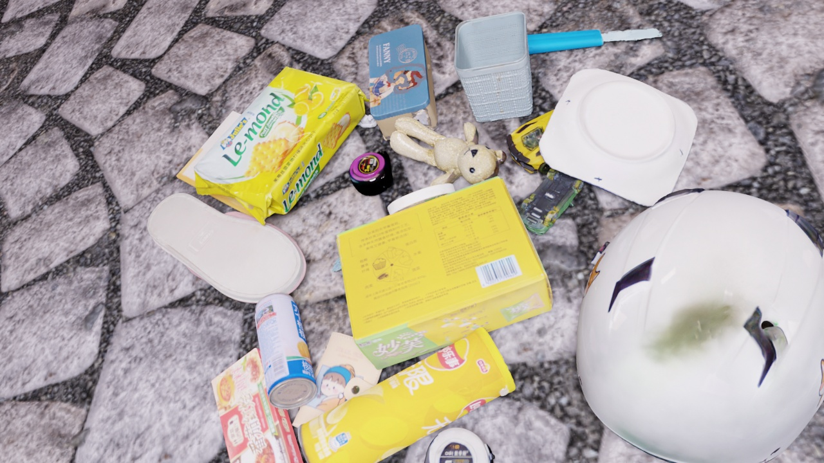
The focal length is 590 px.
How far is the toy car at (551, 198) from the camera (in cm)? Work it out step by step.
Endpoints: (573, 177), (528, 230)
Real size ≈ 8.2 cm
Size in pixels = √((573 − 528)² + (230 − 177)²) = 70 px
Distance = focal length × real size ÷ size in pixels = 590 × 8.2 ÷ 70 = 69.1 cm
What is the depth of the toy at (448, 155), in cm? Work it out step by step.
Endpoints: (390, 147), (505, 157)
Real size ≈ 14.9 cm
Size in pixels = √((505 − 390)² + (157 − 147)²) = 115 px
Distance = focal length × real size ÷ size in pixels = 590 × 14.9 ÷ 115 = 76.4 cm
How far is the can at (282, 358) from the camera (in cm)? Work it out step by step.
Endpoints: (271, 294), (295, 408)
Real size ≈ 13.5 cm
Size in pixels = √((295 − 271)² + (408 − 294)²) = 116 px
Distance = focal length × real size ÷ size in pixels = 590 × 13.5 ÷ 116 = 68.7 cm
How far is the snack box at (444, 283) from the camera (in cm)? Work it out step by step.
Endpoints: (347, 311), (534, 245)
Real size ≈ 22.2 cm
Size in pixels = √((534 − 347)² + (311 − 245)²) = 198 px
Distance = focal length × real size ÷ size in pixels = 590 × 22.2 ÷ 198 = 66.2 cm
